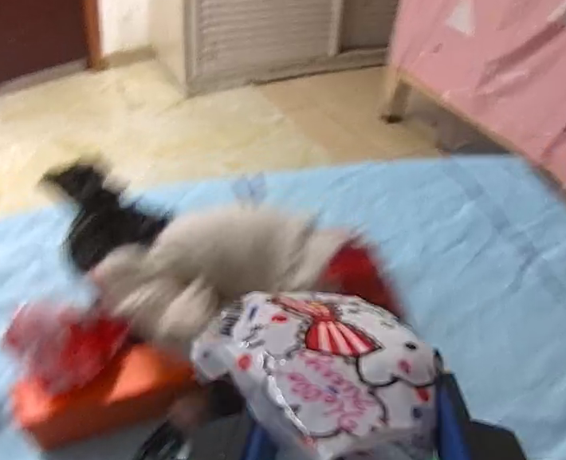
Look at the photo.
the spot at pixel (x=263, y=436) vs the spot at pixel (x=443, y=300) farther - The spot at pixel (x=443, y=300).
the spot at pixel (x=521, y=245) depth estimate - 12.2 inches.
range to the spot at pixel (x=441, y=281) - 11.2 inches.
